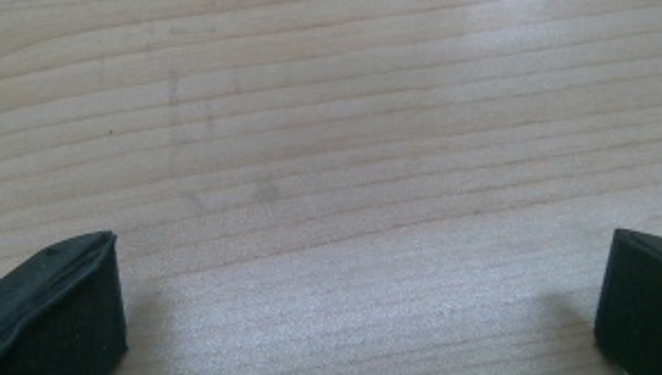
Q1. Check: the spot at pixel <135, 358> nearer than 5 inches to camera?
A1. Yes.

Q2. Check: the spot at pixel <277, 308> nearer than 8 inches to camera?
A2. Yes.

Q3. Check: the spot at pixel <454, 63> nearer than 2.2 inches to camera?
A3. No.

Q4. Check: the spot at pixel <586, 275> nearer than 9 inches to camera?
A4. Yes.

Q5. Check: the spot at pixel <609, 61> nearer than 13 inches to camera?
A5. Yes.

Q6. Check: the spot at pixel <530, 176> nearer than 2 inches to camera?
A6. No.

